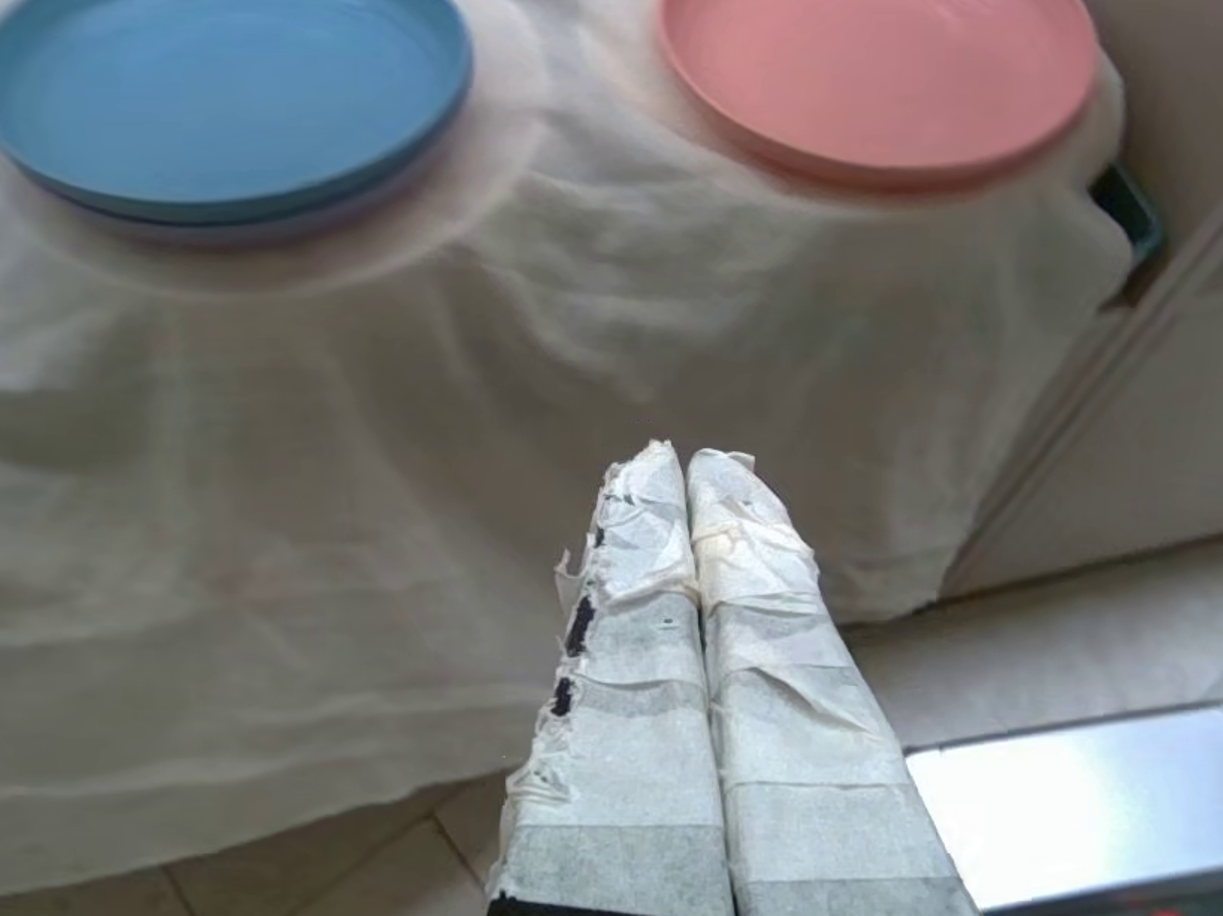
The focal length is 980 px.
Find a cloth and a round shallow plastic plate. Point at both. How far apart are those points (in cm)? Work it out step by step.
Cloth: at (112, 513), depth: about 38.6 cm
Round shallow plastic plate: at (876, 87), depth: about 44.2 cm
Offset across the image: about 37.6 cm
Depth offset = 44.2 - 38.6 = 5.6 cm
Straight-line distance = sqrt(offset across the image^2 + depth offset^2) = sqrt(37.6^2 + 5.6^2) = 38.0 cm
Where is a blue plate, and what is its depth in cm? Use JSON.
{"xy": [186, 106], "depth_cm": 39.8}
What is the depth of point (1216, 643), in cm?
84.1
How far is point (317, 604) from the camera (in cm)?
42.7
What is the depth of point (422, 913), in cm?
72.2
